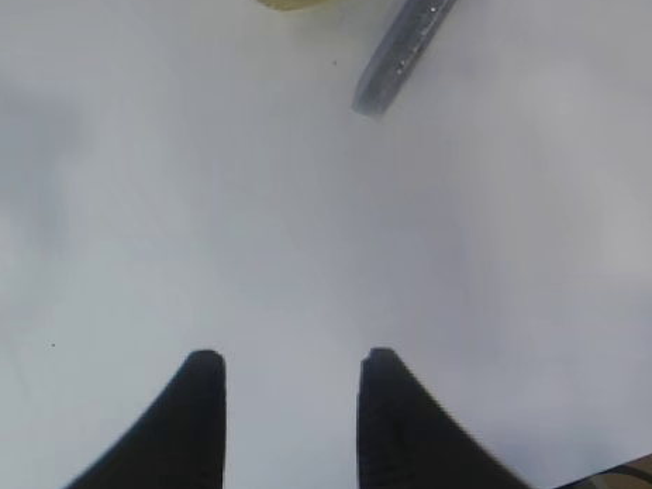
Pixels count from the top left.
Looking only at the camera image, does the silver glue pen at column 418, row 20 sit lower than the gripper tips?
no
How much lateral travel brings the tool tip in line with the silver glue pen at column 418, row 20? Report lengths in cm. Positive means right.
6.0
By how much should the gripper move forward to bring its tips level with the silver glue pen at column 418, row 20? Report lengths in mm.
230
